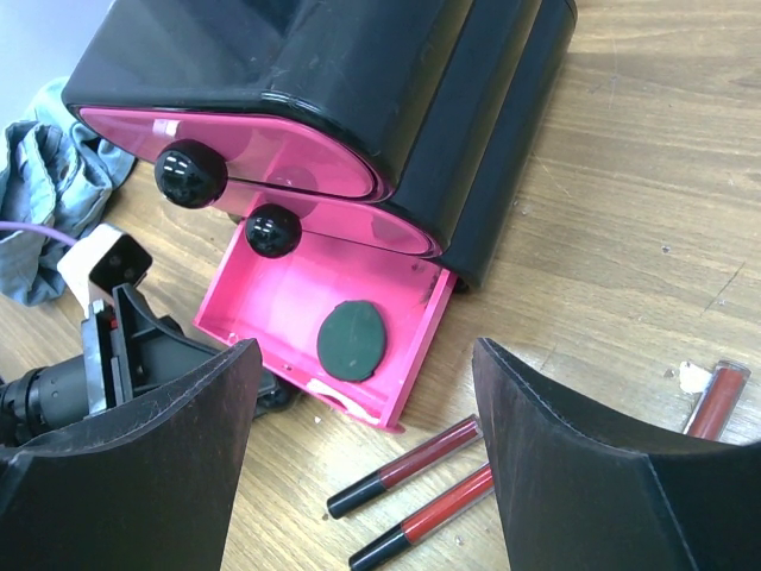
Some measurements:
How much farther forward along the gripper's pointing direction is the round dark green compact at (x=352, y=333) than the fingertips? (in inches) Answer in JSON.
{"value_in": 3.5}
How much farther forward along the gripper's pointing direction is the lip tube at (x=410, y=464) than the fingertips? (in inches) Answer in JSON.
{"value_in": 0.5}
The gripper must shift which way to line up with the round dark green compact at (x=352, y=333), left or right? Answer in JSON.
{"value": "left"}
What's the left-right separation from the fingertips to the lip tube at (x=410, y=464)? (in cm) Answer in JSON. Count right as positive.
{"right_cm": 2.1}
